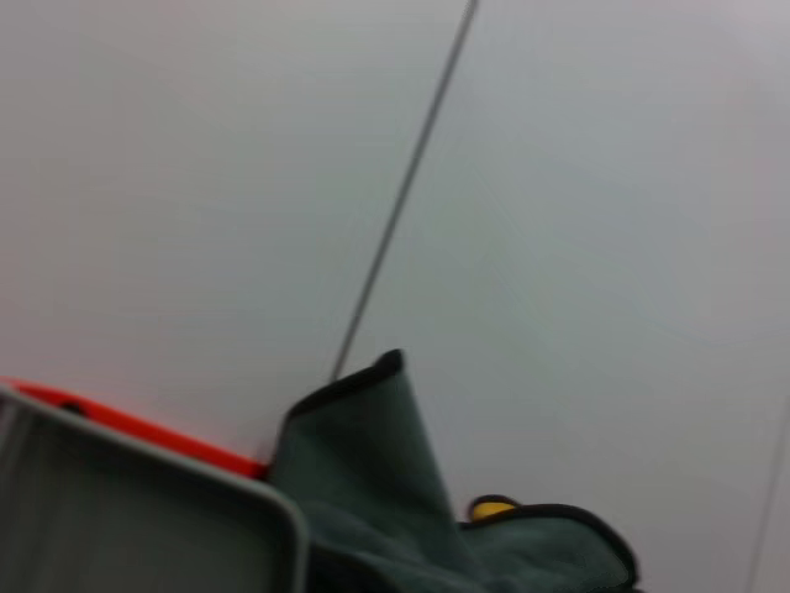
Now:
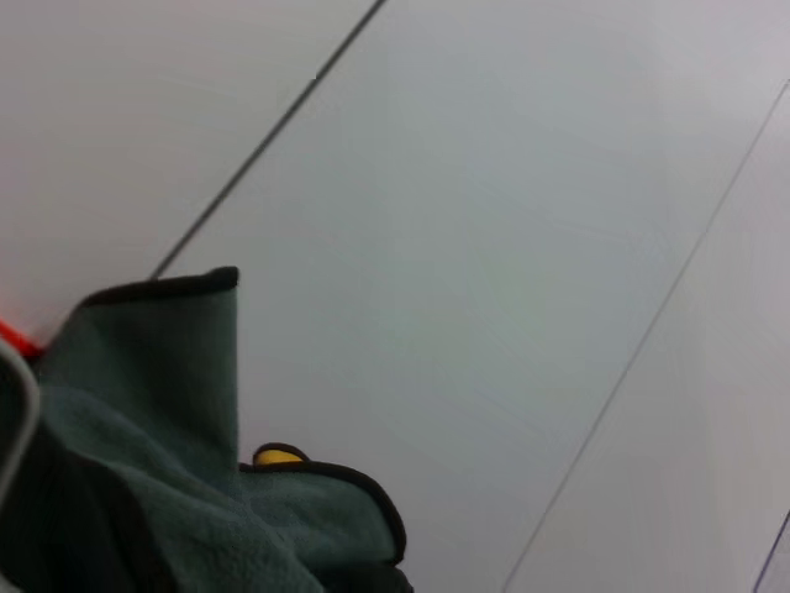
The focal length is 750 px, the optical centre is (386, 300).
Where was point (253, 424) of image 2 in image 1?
[460, 479]
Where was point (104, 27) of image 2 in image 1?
[238, 184]
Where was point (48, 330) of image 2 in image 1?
[266, 446]
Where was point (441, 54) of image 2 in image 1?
[525, 96]
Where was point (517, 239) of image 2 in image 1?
[655, 237]
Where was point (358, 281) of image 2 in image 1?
[512, 325]
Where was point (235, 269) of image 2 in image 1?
[398, 352]
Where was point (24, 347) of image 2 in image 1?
[251, 469]
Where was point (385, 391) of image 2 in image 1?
[570, 420]
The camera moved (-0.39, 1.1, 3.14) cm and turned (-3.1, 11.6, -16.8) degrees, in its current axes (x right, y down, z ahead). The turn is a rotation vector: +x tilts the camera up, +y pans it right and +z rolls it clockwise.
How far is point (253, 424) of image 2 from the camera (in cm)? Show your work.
Same point in image 1: (460, 479)
Lens distortion: small
With the camera's turn undone = (460, 479) rotated by (3.1, -11.6, 16.8) degrees = (261, 430)
Parallax in x = 261 − 253 = 8 px, too small to triangulate
Depth by eye ≈ 44.1 cm
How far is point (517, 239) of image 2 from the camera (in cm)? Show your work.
Same point in image 1: (655, 237)
Lens distortion: small
With the camera's turn undone = (655, 237) rotated by (3.1, -11.6, 16.8) degrees = (508, 256)
Parallax in y = 256 − 239 = 17 px
Pixels from centre = 256 − 300 = -44 px
Depth = (focal length × move down − pixels from centre × move ahead) / parallax = (750 × 1.1 − (-44) × 3.14) / 17 = (825 − (-138.16)) / 17 = 963.16 / 17 = 56.7 cm
